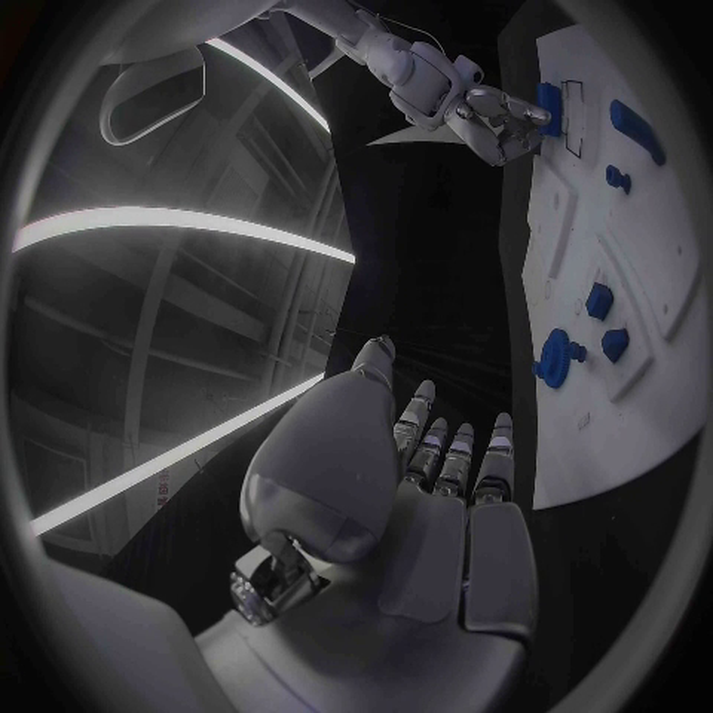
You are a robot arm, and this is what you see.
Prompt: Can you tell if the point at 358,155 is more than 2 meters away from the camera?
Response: no

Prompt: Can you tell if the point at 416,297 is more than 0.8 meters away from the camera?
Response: yes

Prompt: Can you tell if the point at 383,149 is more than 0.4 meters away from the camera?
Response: yes

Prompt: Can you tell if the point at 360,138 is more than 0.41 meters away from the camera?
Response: yes

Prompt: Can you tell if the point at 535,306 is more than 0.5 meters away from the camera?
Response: no

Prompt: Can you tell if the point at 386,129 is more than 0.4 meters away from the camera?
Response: yes

